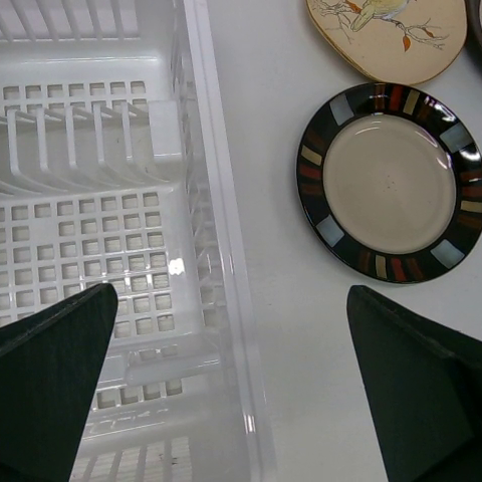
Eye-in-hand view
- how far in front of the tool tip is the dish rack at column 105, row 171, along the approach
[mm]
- ~202 millimetres.
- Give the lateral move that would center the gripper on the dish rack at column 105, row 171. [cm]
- Left: 12.6 centimetres.
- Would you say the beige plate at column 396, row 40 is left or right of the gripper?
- Right.
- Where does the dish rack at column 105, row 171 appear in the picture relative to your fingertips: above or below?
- Above.
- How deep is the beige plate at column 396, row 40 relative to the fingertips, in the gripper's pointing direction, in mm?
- ~401 millimetres.
